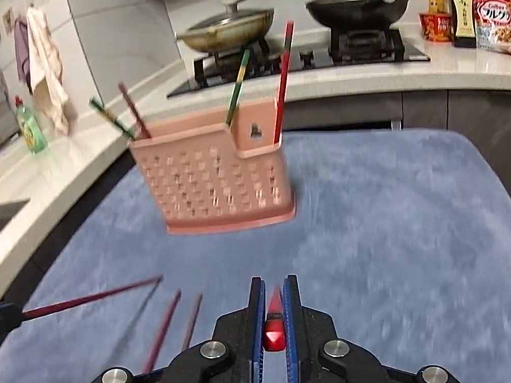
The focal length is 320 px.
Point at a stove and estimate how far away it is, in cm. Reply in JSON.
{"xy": [368, 47], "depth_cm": 84.0}
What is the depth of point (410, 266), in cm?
31.1
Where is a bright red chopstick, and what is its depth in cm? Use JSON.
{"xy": [288, 30], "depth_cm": 32.3}
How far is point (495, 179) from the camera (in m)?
0.384
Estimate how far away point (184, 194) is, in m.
0.393
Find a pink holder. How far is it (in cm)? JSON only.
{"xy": [212, 178], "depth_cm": 37.4}
